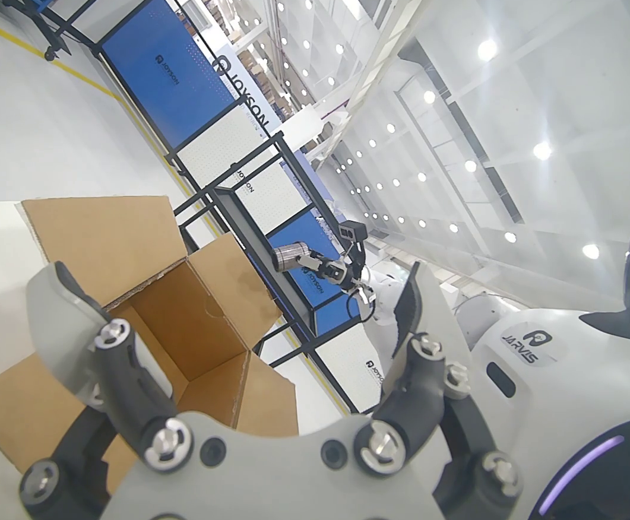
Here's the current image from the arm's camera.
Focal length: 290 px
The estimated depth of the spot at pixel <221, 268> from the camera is 56.9 centimeters.
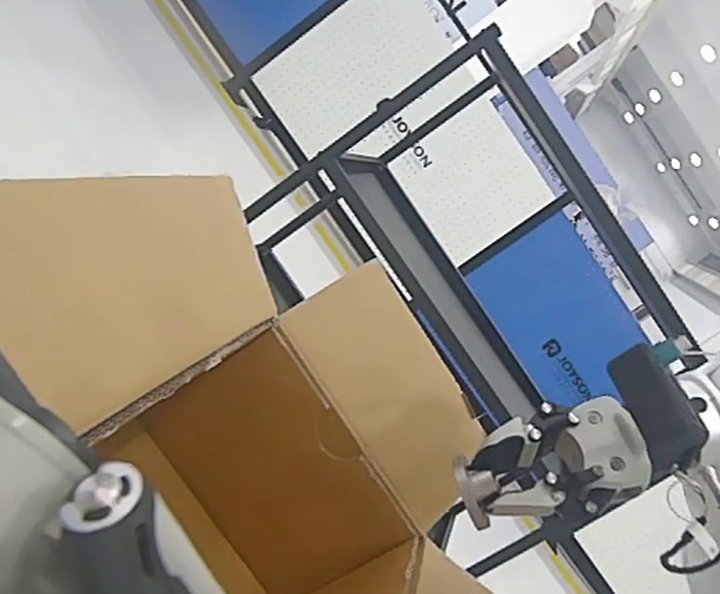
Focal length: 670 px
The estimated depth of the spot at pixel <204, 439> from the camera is 60.2 centimeters.
